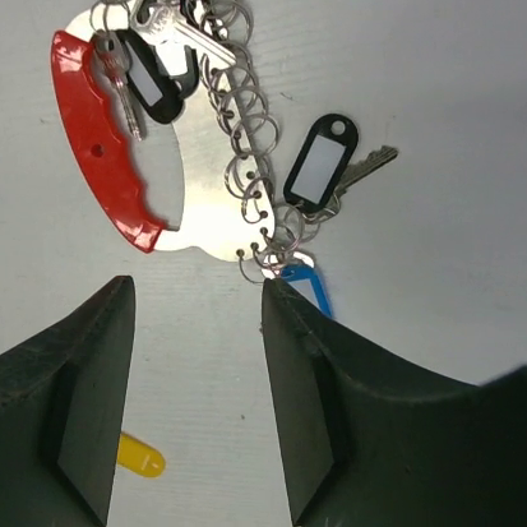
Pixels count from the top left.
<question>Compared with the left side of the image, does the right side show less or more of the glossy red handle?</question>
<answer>less</answer>
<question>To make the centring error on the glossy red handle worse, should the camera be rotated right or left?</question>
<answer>right</answer>
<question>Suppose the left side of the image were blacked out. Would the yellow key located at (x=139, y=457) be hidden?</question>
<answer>yes</answer>
